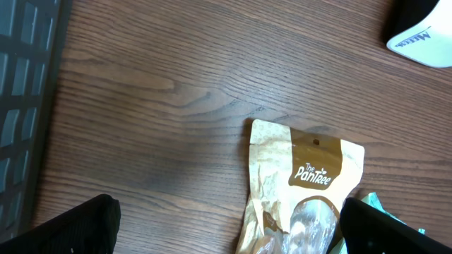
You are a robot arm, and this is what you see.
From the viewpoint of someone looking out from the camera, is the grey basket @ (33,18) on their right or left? left
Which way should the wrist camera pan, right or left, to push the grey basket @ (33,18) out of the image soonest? right
